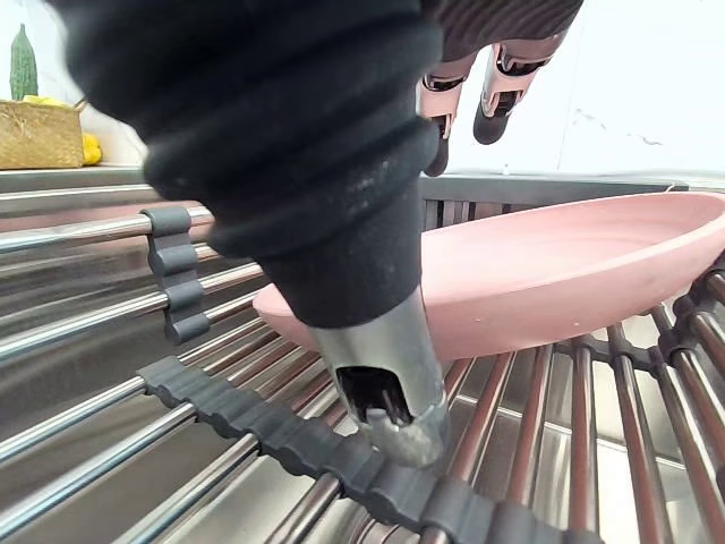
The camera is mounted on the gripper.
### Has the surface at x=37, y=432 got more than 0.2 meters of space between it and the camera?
no

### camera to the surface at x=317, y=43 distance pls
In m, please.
0.04 meters

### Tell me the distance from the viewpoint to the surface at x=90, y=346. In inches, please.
7 inches

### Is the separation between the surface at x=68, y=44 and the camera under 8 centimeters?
yes

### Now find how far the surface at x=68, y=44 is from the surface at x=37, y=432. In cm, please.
14 centimeters

